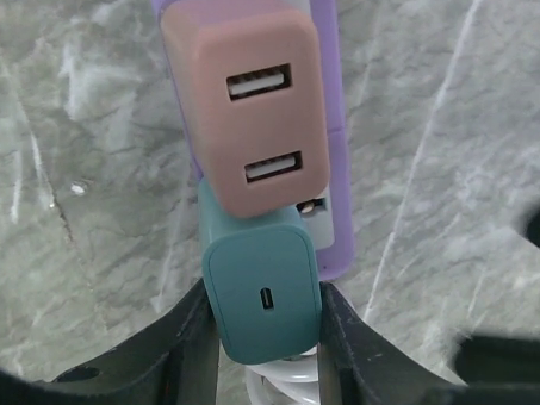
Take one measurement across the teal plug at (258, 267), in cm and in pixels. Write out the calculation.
Real size ≈ 2.7 cm
Opposite edges: (203, 274), (315, 261)
Apparent size = sqrt((315 - 203)^2 + (274 - 261)^2) = 113 px
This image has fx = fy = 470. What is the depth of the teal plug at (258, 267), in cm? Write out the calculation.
Distance = focal length * real size / apparent size = 470 * 2.7 / 113 = 11.2 cm
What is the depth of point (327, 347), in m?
0.113
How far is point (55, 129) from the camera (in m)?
0.147
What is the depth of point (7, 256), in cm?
15.8
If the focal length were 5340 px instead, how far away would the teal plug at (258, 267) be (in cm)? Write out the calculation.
Distance = focal length * real size / apparent size = 5340 * 2.7 / 113 = 127.6 cm
